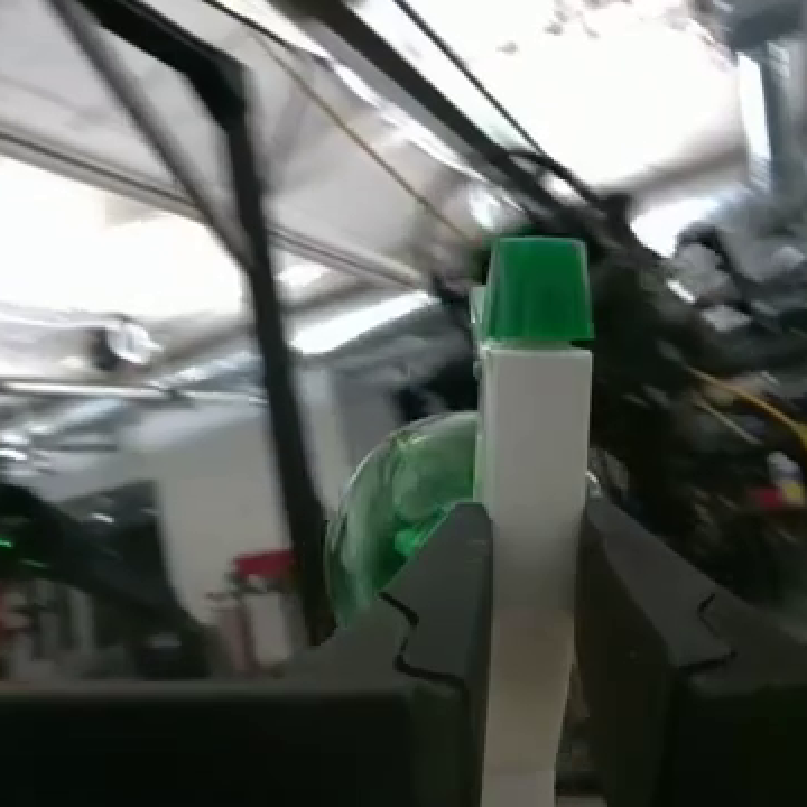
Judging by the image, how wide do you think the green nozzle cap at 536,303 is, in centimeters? Around 1.4 cm, I'd say.
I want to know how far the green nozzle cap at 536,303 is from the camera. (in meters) The depth is 0.101 m.
